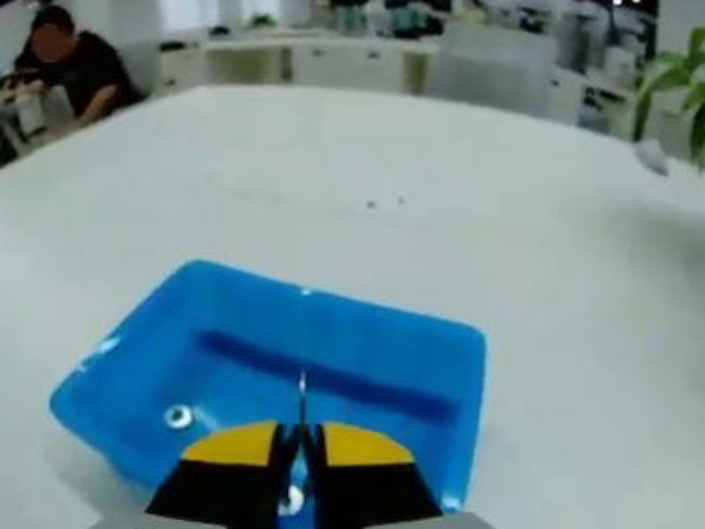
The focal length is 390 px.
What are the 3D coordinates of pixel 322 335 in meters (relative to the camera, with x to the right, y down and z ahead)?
(-0.016, 0.039, 0.209)

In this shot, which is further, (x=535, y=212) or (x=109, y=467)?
(x=535, y=212)

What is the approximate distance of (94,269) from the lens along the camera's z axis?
29.0 centimetres

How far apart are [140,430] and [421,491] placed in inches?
6.64

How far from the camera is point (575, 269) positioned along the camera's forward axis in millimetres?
324

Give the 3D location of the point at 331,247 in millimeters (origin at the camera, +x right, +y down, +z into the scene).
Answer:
(-18, -15, 338)

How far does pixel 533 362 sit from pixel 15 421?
0.336 m

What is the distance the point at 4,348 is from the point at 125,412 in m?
0.143

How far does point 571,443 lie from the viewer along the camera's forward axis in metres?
0.186

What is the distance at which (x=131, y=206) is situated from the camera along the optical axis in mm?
384

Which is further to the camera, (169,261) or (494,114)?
(494,114)

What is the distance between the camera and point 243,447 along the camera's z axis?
0.282 ft

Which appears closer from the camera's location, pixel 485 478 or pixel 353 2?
pixel 485 478

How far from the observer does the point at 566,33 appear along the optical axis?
89.34 inches

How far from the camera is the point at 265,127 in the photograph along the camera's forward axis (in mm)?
618

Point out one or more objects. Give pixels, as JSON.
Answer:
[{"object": "tweezers", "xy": [300, 399]}]

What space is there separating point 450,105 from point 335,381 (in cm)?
76.4

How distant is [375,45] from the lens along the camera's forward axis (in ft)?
7.206
